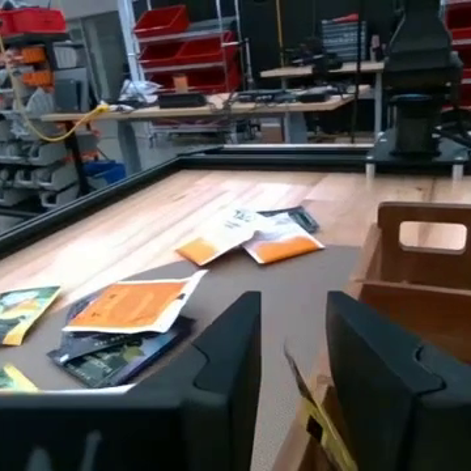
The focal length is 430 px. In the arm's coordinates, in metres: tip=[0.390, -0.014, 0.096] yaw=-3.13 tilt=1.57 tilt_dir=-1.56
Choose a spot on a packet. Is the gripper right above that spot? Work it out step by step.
Packet: at (319, 419)
Going straight down, the gripper lands at: (297, 462)
Gap right in the image ≈ 0.009 m
Gap up in the image ≈ 0.017 m
Image right, in the arm's axes = (cos(yaw), sin(yaw)) = (cos(-3.13), sin(-3.13)) = (-1.000, -0.012)
Image up, in the arm's axes = (-sin(yaw), cos(yaw)) = (0.012, -1.000)
Move = gap right × image right + gap up × image up = 0.009 × (-1.000, -0.012) + 0.017 × (0.012, -1.000) = (-0.009, -0.017) m
Target = tip + move = (0.390, -0.014) + (-0.009, -0.017) = (0.381, -0.031) m
Distance to move = √((-0.009)² + (-0.017)²) = 0.019 m
Lined up (within 0.02 m)? 0.019 < 0.02, so yes
